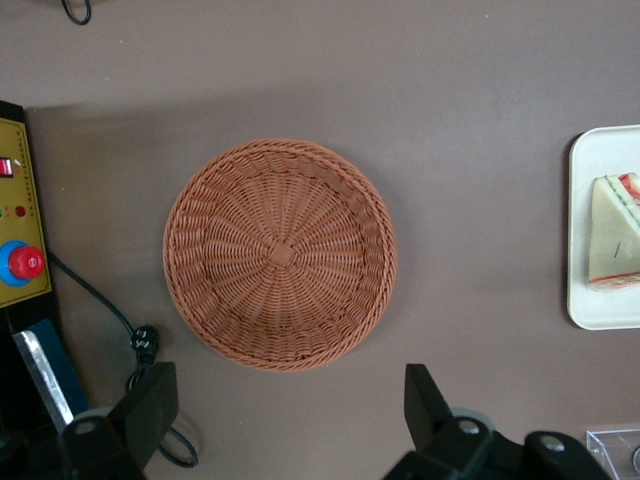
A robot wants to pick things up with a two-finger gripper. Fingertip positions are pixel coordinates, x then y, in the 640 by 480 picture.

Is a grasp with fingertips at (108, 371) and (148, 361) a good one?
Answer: No

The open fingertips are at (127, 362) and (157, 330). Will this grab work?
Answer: No

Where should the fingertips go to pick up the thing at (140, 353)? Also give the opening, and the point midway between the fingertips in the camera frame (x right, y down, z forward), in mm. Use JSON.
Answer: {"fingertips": [[133, 353], [162, 362]], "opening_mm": 44, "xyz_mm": [-249, 160, 550]}

